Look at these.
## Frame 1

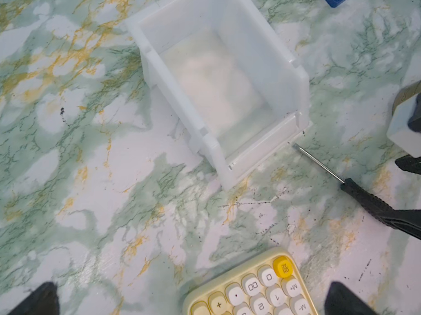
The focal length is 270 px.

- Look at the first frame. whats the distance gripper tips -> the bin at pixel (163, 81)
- Straight-line range from the fingertips to the bin at pixel (163, 81): 187 mm.
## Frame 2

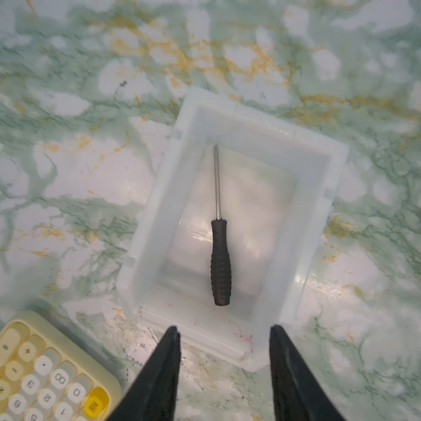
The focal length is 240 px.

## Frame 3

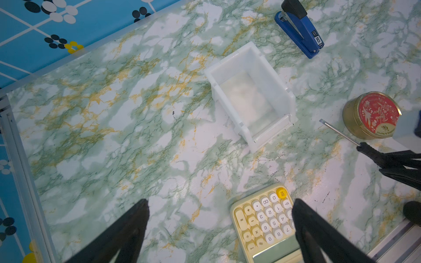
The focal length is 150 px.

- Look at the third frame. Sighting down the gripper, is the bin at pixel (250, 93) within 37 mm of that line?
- No
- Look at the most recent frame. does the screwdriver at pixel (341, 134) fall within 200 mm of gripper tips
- No
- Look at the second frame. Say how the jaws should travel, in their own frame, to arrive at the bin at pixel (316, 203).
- The three-part move needed to put the fingertips on the bin at pixel (316, 203) is 71 mm to the right, 13 mm up and 85 mm forward.
